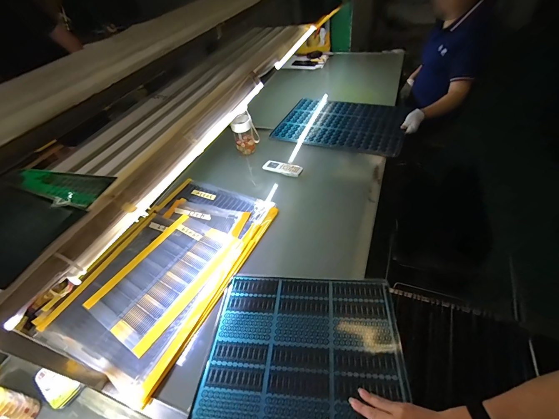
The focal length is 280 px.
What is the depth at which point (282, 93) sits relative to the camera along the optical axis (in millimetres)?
2071

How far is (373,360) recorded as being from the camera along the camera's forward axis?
1.878ft

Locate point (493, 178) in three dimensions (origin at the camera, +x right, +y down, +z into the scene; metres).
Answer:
(1.041, -0.151, 1.353)

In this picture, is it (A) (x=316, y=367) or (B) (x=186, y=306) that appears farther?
(B) (x=186, y=306)

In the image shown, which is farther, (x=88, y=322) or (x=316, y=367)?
(x=88, y=322)

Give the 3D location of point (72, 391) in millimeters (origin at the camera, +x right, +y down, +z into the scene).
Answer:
(-450, 396, 605)

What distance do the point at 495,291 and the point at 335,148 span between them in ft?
3.718

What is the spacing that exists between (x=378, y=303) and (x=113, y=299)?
69.8 cm

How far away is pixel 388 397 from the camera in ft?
1.689

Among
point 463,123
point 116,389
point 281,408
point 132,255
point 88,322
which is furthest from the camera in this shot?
point 463,123

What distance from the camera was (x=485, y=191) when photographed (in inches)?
55.64

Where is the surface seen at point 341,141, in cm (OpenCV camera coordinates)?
(26.7, -29.2, 119.2)

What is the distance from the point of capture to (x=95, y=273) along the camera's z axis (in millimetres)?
822

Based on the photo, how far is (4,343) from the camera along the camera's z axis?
0.428 metres

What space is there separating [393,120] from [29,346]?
4.612ft

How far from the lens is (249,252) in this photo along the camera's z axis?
84.2 cm

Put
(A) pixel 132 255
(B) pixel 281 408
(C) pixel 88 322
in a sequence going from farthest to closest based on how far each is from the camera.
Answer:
(A) pixel 132 255
(C) pixel 88 322
(B) pixel 281 408

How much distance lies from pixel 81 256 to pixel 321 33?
1.795 m

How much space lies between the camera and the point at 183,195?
1039mm

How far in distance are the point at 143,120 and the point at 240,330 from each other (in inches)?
27.81

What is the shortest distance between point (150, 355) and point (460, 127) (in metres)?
1.415

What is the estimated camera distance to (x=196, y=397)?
558 mm

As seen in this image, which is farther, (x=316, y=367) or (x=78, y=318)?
(x=78, y=318)
